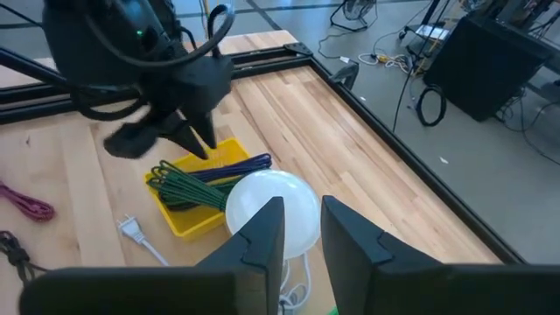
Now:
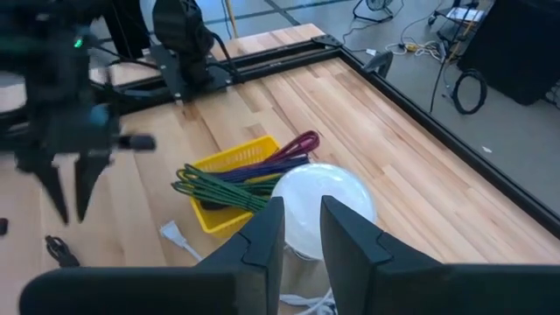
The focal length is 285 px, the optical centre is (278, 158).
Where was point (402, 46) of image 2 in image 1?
[374, 57]
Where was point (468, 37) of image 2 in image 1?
[433, 53]
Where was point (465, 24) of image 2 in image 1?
[431, 41]
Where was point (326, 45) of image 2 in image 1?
[298, 53]
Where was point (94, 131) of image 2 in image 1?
moved
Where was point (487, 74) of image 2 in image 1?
[448, 91]
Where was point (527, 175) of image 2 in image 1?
[475, 186]
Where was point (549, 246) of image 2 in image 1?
[480, 253]
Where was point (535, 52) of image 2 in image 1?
[489, 75]
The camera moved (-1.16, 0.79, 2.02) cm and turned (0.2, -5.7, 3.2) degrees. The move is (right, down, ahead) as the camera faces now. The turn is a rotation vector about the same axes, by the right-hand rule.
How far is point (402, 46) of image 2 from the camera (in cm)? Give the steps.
In image 1: (374, 57)
Lens distortion: small
With the camera's turn undone = (374, 57) rotated by (-0.2, 5.7, -3.2) degrees = (401, 48)
Disparity in y = 48 - 46 = 2 px, too small to triangulate
Depth by eye ≈ 261.1 cm
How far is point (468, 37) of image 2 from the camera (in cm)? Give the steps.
In image 1: (433, 53)
Lens distortion: small
With the camera's turn undone = (433, 53) rotated by (-0.2, 5.7, -3.2) degrees = (465, 38)
Disparity in x = 465 - 468 = -3 px, too small to triangulate
Depth by eye ≈ 236.7 cm
